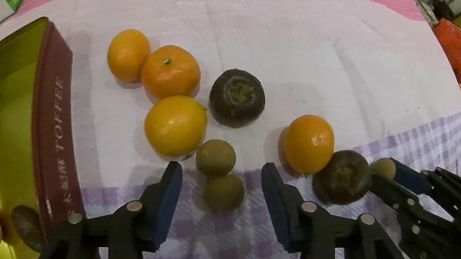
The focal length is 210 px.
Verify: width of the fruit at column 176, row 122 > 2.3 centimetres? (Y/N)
Y.

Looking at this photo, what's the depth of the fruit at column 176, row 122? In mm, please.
~110 millimetres.

